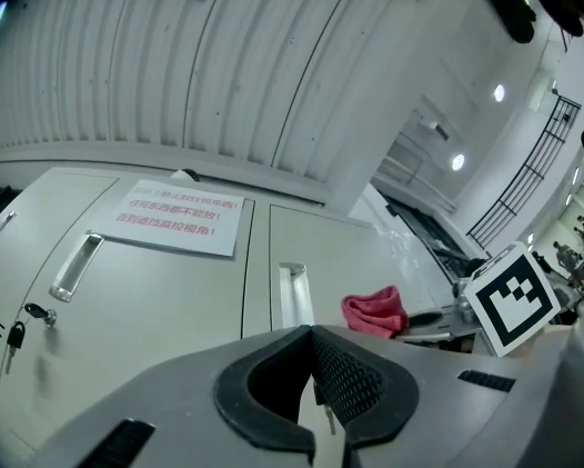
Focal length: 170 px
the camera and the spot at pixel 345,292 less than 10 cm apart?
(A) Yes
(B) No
B

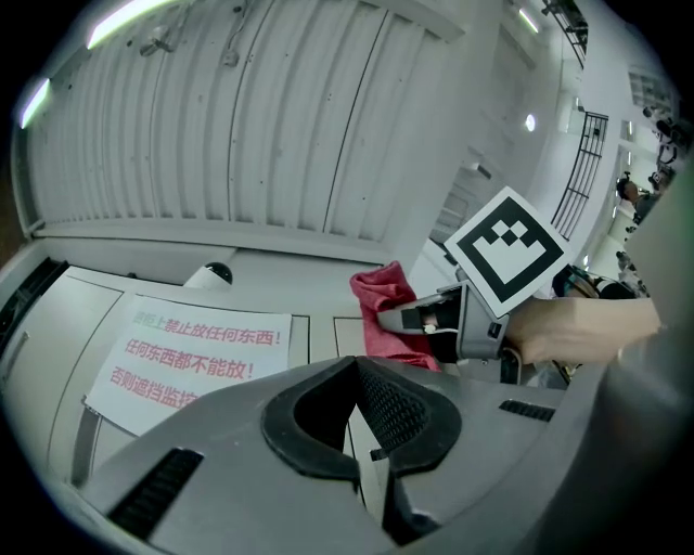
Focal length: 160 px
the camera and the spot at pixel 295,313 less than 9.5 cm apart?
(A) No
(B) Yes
A

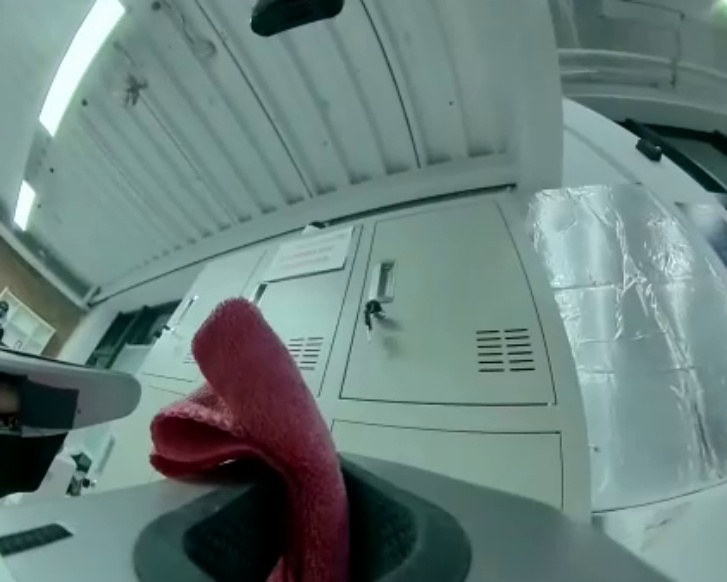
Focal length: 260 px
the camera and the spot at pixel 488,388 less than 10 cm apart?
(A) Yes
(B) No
B

